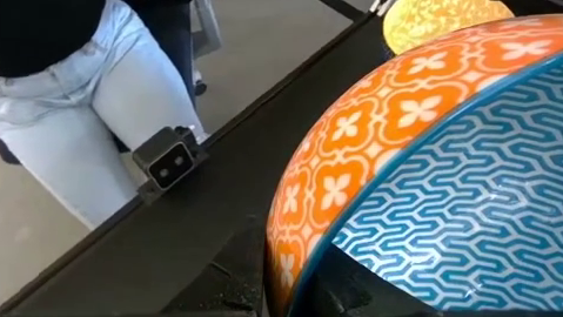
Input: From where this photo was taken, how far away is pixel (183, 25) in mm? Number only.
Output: 947
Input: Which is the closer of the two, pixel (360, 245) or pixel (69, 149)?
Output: pixel (360, 245)
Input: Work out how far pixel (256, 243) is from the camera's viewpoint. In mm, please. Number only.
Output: 84
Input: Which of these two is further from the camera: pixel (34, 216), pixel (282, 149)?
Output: pixel (34, 216)
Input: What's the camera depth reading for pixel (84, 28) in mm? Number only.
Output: 748
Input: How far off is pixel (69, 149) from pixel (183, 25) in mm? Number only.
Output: 409
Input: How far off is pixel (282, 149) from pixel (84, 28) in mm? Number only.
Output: 591
